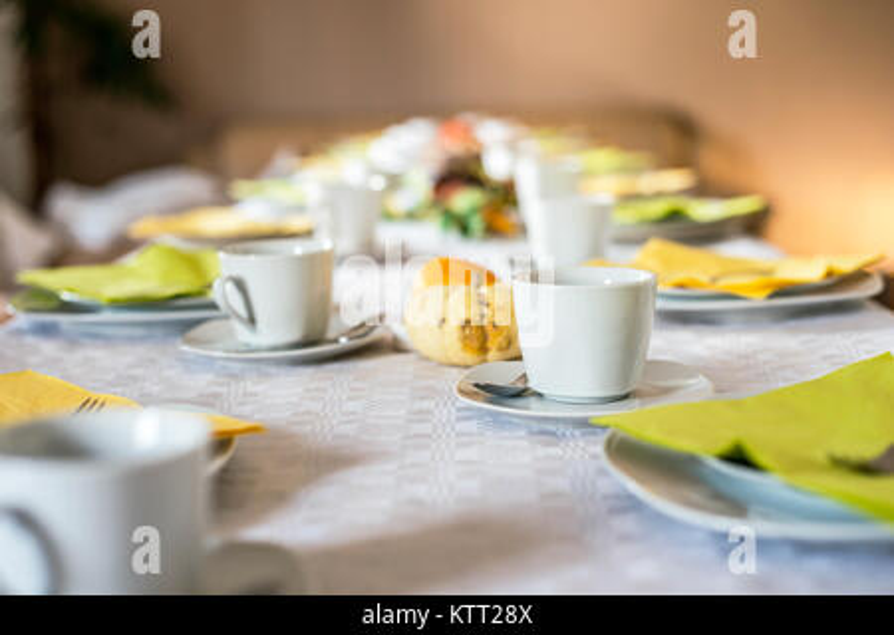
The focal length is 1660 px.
[request] Depth check: which is nearer the camera, the crusty bread roll at [461, 314] or the green cloth napkin at [134, 276]?
[reply] The crusty bread roll.
[request] What's the actual width across the crusty bread roll at [461, 314]? Roughly is fine.
[reply] About 3 inches.
[request] Check which of the white coffee cup at [585, 330] and the yellow cloth napkin at [738, 268] is farther from the camera.
[reply] The yellow cloth napkin.
